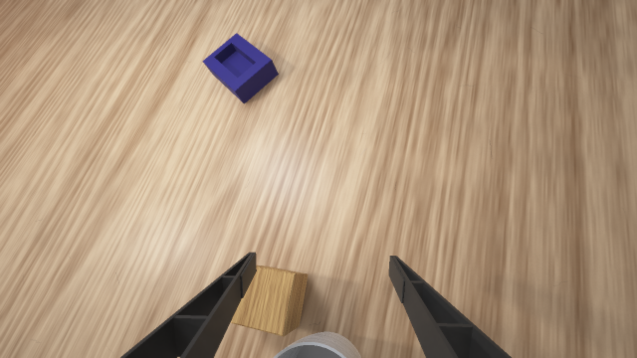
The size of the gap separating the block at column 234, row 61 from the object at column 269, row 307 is 18.6cm.
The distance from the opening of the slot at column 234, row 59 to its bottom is 1.2cm.
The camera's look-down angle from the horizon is 66 degrees.
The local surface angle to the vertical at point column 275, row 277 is 90 degrees.
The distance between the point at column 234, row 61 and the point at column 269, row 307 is 28.2cm.
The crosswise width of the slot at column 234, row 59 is 2.8cm.
